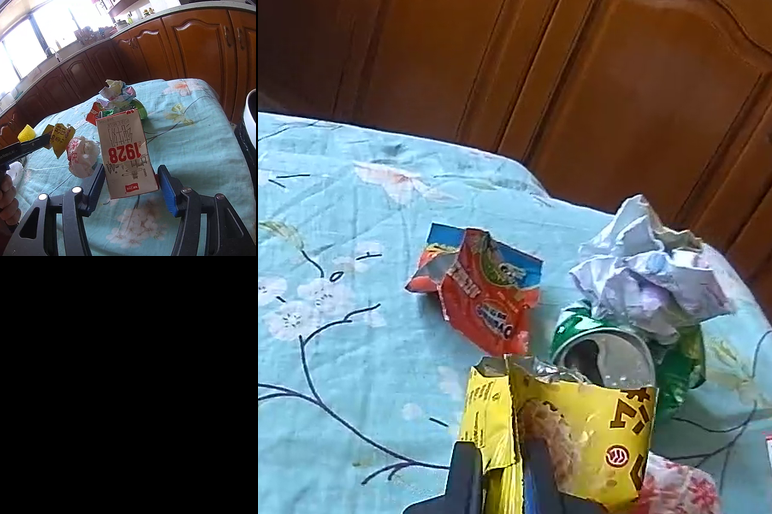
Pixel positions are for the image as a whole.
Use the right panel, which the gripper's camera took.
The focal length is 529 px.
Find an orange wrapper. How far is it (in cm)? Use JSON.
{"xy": [488, 293], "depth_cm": 27.1}
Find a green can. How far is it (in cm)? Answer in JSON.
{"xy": [608, 353], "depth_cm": 24.4}
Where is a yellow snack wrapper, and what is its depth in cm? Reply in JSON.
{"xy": [577, 430], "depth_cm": 12.5}
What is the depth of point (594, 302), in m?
0.256
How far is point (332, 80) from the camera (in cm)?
115.8
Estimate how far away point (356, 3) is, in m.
1.017
